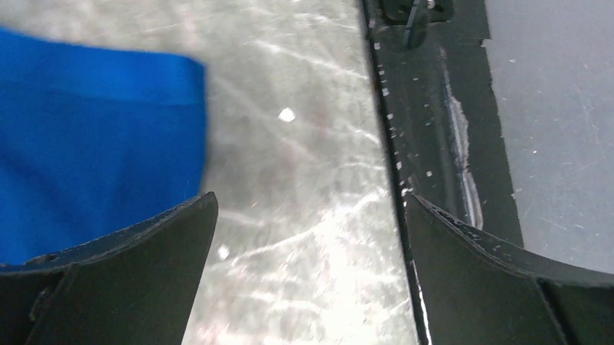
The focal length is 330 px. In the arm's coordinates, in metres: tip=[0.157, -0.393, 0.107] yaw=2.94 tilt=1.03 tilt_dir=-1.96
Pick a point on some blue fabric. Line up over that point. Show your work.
Blue fabric: at (102, 107)
Going straight down, the gripper lands at: (276, 201)
Offset right in the image ≈ -0.109 m
Offset up in the image ≈ 0.055 m
Image right, in the arm's axes = (cos(yaw), sin(yaw)) = (cos(2.94), sin(2.94)) = (-0.980, 0.200)
Image up, in the arm's axes = (-sin(yaw), cos(yaw)) = (-0.200, -0.980)
Move = offset right * image right + offset up * image up = -0.109 * (-0.980, 0.200) + 0.055 * (-0.200, -0.980) = (0.096, -0.076) m
Target = tip + move = (0.157, -0.393) + (0.096, -0.076) = (0.253, -0.469) m
Length of the move = sqrt(0.096^2 + (-0.076)^2) = 0.122 m
Lined up already (within 0.02 m)? 0.122 >= 0.02, so no
